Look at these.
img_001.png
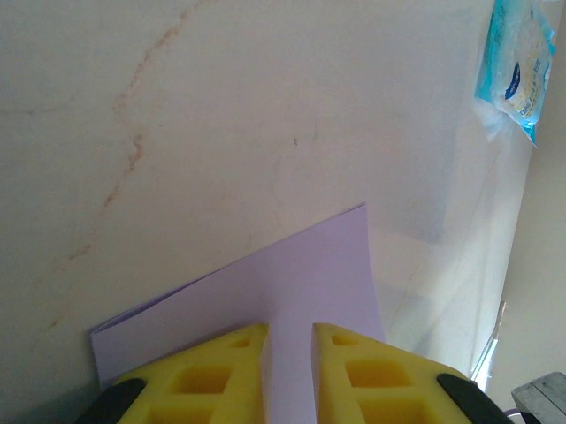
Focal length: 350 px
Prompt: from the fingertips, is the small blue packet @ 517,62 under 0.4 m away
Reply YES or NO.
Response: YES

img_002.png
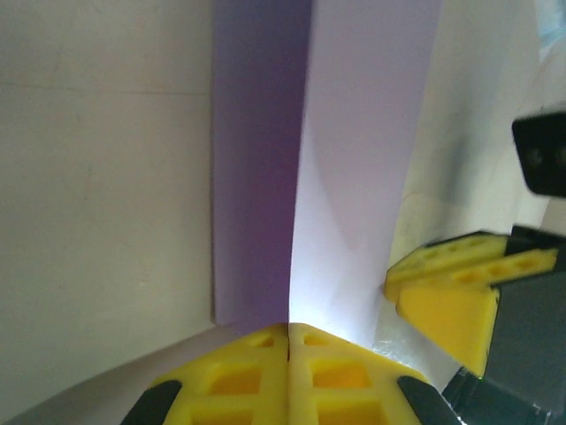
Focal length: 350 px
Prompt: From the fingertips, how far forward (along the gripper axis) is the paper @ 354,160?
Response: 0.033 m

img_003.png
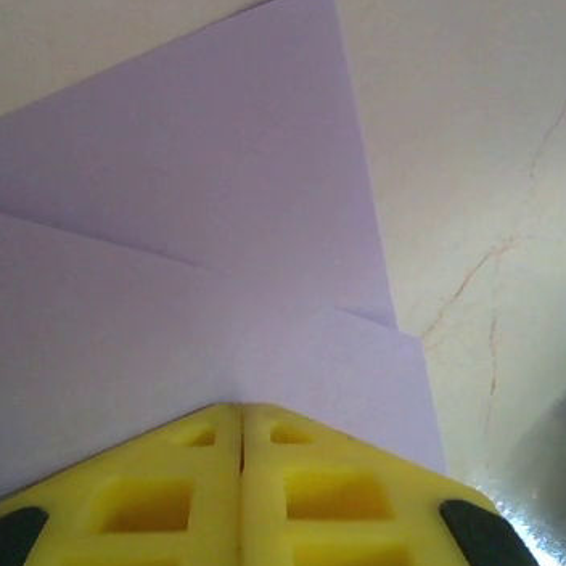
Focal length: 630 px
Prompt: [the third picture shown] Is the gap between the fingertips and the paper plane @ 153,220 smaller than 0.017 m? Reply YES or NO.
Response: NO

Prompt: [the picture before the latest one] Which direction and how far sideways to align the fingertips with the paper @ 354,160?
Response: right by 0.020 m

